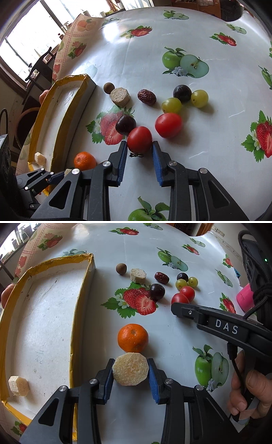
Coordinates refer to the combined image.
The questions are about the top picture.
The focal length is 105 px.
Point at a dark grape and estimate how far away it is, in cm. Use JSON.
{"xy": [182, 93], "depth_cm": 13.0}
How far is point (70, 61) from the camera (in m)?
0.313
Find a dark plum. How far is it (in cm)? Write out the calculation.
Position in the image: (126, 124)
Opposite edges: (118, 132), (132, 117)
Size in the image = sqrt((132 - 118)**2 + (132 - 117)**2) = 21 px
Physical size ~ 2.9 cm
Distance = focal length * physical size / size in the image = 105 * 2.9 / 21 = 14.5 cm
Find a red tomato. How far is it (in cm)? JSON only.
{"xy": [139, 139], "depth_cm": 11.0}
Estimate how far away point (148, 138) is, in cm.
11.3
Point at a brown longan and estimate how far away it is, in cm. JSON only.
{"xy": [109, 87], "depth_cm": 18.2}
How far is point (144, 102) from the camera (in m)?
0.157
